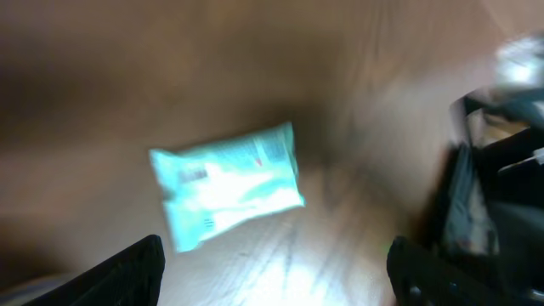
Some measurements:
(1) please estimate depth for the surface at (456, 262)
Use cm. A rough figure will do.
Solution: 38 cm.
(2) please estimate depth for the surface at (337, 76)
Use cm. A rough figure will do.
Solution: 38 cm.
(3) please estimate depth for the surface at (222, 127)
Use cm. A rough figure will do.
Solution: 30 cm.
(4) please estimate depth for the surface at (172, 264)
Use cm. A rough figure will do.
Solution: 26 cm.
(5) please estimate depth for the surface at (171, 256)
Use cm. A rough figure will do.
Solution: 26 cm.
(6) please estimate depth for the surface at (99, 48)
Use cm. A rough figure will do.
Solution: 26 cm.
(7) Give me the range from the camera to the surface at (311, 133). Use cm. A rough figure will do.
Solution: 34 cm.
